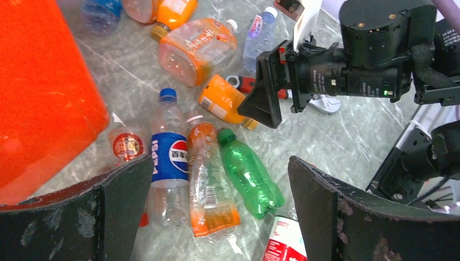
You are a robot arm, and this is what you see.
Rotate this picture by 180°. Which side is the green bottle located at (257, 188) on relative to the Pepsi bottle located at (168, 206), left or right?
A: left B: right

A

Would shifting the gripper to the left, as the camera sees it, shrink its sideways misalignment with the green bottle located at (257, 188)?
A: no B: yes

A

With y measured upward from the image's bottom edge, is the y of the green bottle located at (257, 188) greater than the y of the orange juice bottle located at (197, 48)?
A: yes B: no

B

